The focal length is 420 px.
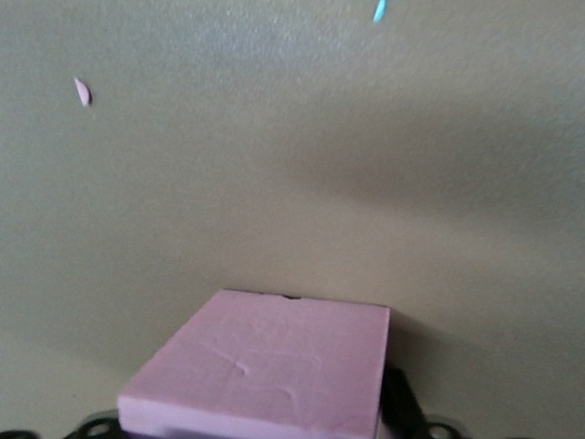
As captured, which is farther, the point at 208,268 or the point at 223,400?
the point at 208,268

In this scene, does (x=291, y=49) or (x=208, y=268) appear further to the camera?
(x=208, y=268)

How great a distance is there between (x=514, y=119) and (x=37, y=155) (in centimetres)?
16.2

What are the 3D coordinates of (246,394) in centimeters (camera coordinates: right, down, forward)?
(-1.1, 4.2, 9.9)

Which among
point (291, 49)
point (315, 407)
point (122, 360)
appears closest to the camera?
point (315, 407)

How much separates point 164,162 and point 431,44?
9.1 cm

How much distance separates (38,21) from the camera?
5.57 inches

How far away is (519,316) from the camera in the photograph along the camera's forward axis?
129mm

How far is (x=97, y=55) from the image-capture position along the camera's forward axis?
0.14m

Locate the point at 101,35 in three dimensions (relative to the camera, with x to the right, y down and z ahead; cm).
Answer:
(-6.1, -5.9, 13.7)

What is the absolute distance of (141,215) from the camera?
0.505ft

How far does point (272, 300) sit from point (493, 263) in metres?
0.07

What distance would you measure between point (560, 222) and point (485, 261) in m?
0.02

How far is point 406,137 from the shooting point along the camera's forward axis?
0.400 ft

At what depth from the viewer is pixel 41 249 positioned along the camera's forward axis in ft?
0.56

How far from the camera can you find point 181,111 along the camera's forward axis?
0.14 meters

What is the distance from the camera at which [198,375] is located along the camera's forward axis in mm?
106

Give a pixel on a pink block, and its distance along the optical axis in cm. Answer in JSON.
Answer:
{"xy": [272, 372], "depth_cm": 10.7}
